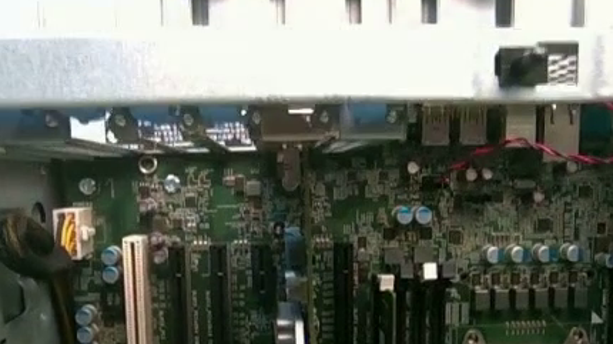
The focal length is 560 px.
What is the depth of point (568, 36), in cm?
13.0
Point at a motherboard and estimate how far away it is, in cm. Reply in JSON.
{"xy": [389, 281], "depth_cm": 26.7}
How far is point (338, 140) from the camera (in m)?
0.18
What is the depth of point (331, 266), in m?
0.28
